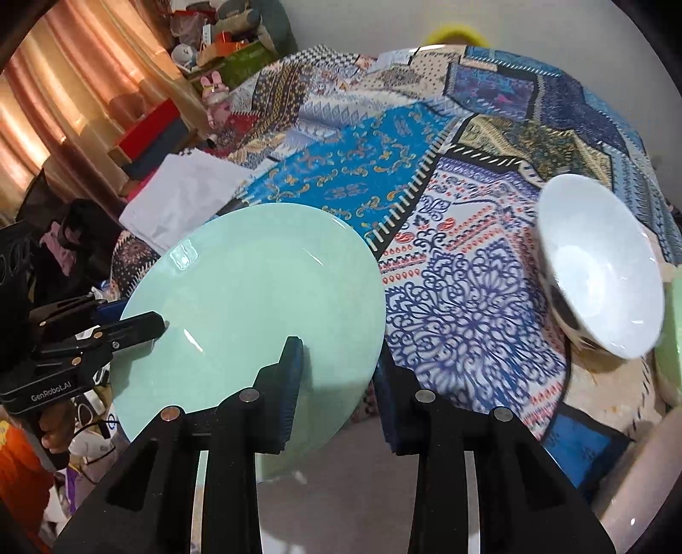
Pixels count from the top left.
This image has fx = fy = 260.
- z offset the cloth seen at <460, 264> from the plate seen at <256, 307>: 1 in
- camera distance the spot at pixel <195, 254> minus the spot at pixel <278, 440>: 4 in
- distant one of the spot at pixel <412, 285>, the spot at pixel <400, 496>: the spot at pixel <412, 285>
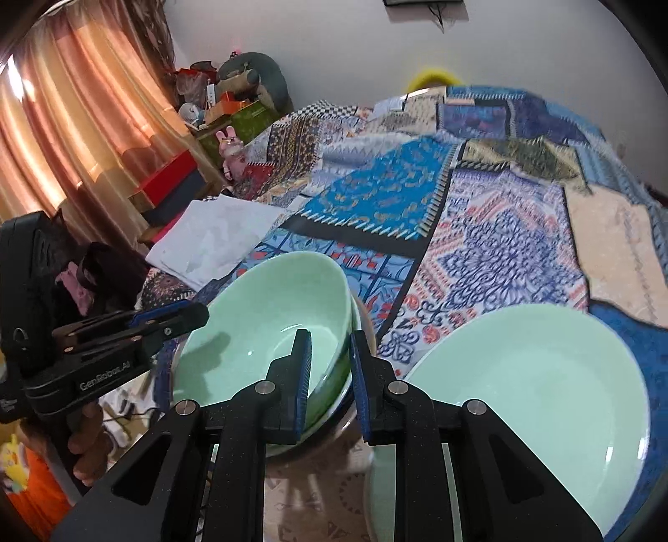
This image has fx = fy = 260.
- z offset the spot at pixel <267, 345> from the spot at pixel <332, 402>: 3 in
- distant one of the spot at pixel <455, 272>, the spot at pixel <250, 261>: the spot at pixel <250, 261>
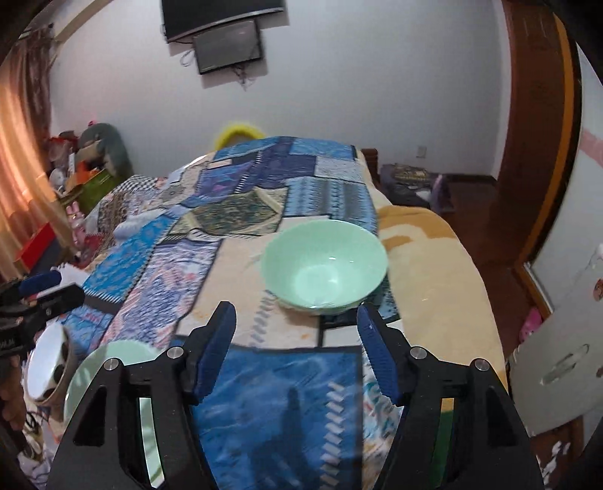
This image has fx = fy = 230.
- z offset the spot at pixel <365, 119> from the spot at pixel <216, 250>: 37 in
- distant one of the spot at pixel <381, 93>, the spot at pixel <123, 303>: the spot at pixel <381, 93>
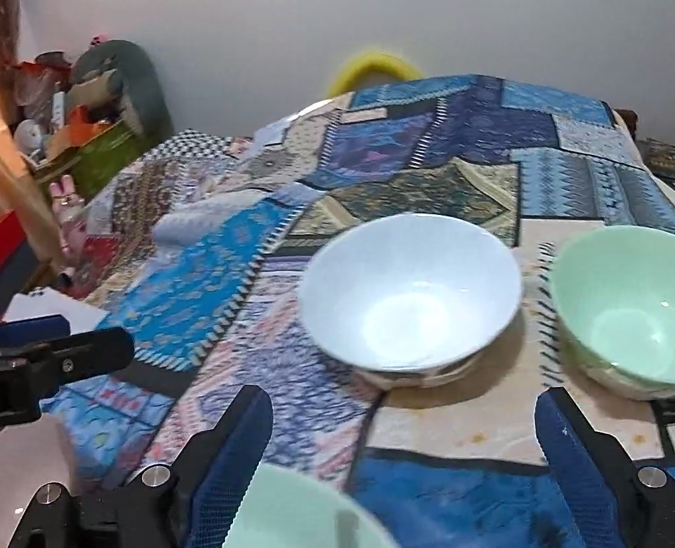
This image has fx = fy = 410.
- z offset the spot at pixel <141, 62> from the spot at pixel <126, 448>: 44 in
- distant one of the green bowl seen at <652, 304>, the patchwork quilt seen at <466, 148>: the patchwork quilt
